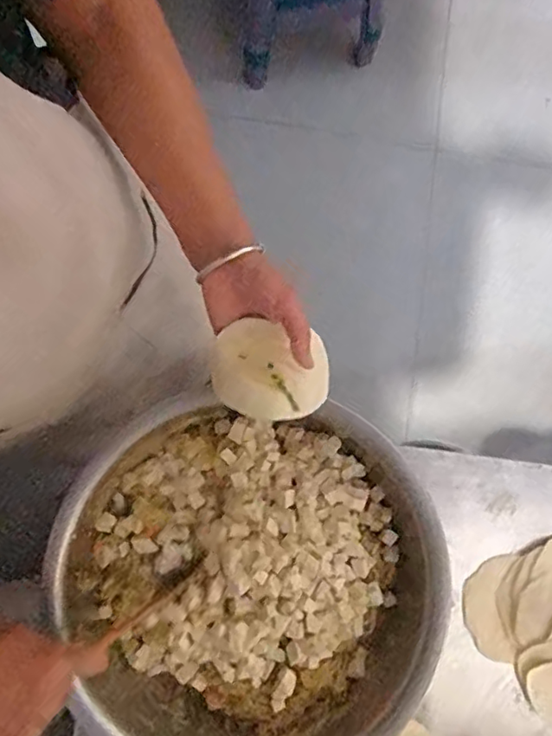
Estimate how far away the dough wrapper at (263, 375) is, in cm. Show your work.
Opposite edges: (210, 369), (329, 369)
Physical size ≈ 10.9 cm
Apparent size = 329 - 210 = 119 px
Focal length ≈ 570 px
Depth = focal length × physical size / apparent size = 570 × 10.9 / 119 = 52.2 cm
